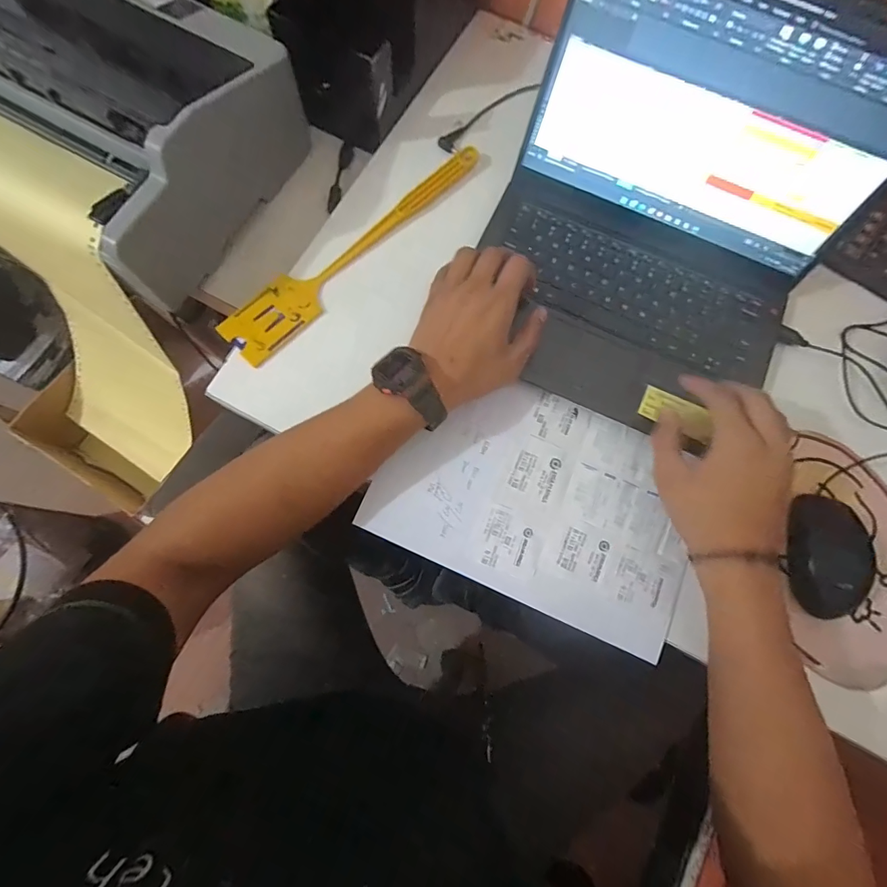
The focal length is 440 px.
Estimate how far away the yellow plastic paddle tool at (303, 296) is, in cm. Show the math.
Edge pixels: (237, 347), (475, 148)
Real span parallel to the image plane ≈ 33.2 cm
Span in the image = √((475 - 237)² + (347 - 148)²) = 310 px
Distance from the camera = focal length · real span / span in the image = 440 · 33.2 / 310 = 47.1 cm
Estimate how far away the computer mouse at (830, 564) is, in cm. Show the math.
Edge pixels: (828, 497), (828, 620)
Real span parallel to the image plane ≈ 10.9 cm
Span in the image = 620 - 497 = 123 px
Distance from the camera = focal length · real span / span in the image = 440 · 10.9 / 123 = 39.0 cm
